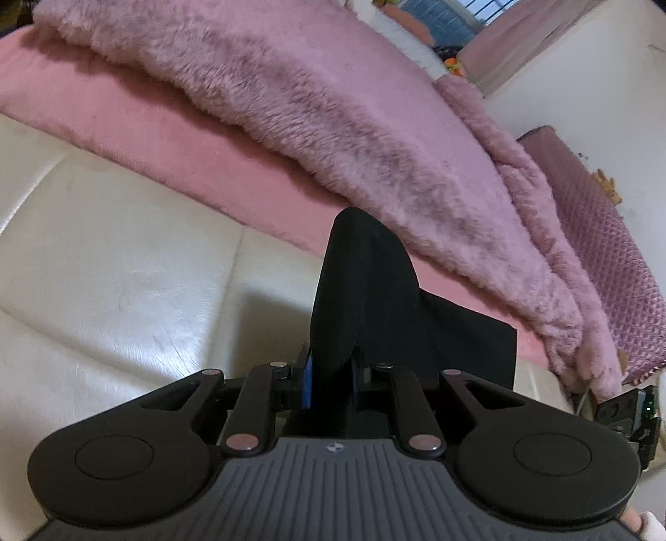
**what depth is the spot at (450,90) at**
Approximately 4.6 feet.

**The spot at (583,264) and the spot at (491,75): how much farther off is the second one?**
Approximately 0.8 feet.

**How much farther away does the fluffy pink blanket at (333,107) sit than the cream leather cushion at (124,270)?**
Approximately 0.3 feet.

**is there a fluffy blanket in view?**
Yes, a pink one.

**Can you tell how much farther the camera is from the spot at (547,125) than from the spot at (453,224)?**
Approximately 4.7 feet.

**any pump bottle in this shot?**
No, none visible.

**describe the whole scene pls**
A gripper is in the foreground with a piece of black fabric standing up between its jaws. Behind it is a shiny cream leather-like padded surface with pink bedding and a fuzzy pink blanket above it. A mauve quilted panel stands against a white wall on the right, with a curtain and a barred window near the top.

